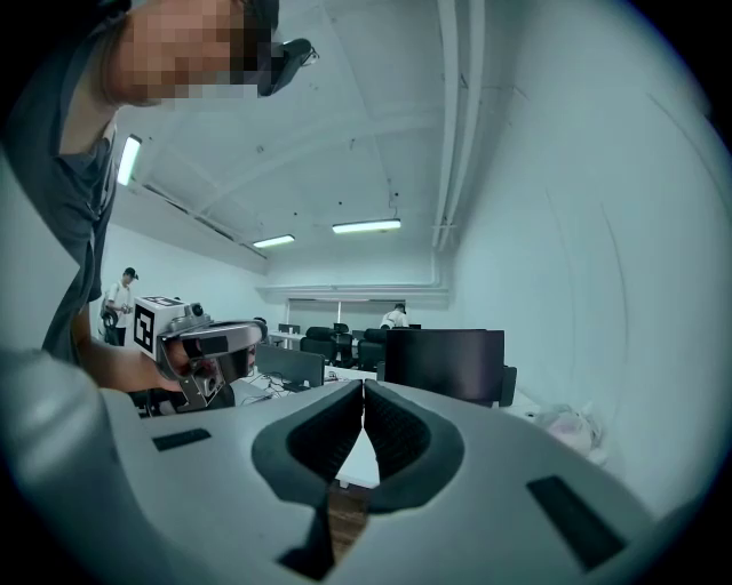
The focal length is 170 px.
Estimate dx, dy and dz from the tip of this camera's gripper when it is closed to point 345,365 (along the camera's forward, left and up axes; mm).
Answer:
(2865, 324, -1200)

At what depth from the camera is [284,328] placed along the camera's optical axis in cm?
440.7

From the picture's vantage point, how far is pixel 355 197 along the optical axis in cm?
283.2

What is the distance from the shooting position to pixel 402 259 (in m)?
3.746

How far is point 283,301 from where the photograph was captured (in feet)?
16.246

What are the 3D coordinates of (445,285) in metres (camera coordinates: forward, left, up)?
(3.552, -1.769, 0.231)

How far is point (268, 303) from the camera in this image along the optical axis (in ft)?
16.266

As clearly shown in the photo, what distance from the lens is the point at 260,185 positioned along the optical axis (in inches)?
97.07

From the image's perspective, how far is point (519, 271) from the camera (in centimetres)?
109.1

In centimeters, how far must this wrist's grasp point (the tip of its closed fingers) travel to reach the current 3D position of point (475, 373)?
89.5

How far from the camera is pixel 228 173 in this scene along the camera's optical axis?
2.058 m

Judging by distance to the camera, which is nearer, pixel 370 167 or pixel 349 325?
pixel 370 167

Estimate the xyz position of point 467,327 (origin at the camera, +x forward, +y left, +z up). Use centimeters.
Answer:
(251.8, -165.7, -51.2)

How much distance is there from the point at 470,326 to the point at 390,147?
9.062 feet

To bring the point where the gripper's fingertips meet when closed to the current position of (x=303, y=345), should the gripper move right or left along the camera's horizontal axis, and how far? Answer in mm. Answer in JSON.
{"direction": "left", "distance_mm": 800}

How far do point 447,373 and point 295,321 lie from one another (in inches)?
189.08

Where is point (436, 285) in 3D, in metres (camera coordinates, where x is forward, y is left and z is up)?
(3.434, -1.500, 0.221)

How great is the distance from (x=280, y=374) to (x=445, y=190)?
8.463ft

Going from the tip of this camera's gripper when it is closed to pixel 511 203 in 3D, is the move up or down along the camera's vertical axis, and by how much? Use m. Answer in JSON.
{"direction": "up", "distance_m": 0.817}

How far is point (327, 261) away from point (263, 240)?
63.37 inches

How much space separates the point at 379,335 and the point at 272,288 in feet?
12.131

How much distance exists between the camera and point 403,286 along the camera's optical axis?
358.9 centimetres

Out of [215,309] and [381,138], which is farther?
[215,309]

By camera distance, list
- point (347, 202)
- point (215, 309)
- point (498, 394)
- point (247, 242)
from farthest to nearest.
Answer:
1. point (247, 242)
2. point (215, 309)
3. point (347, 202)
4. point (498, 394)

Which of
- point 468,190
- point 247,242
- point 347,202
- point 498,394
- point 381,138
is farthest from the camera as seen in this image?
point 247,242

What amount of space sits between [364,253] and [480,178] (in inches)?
111.78

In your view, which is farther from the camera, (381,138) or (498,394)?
(381,138)
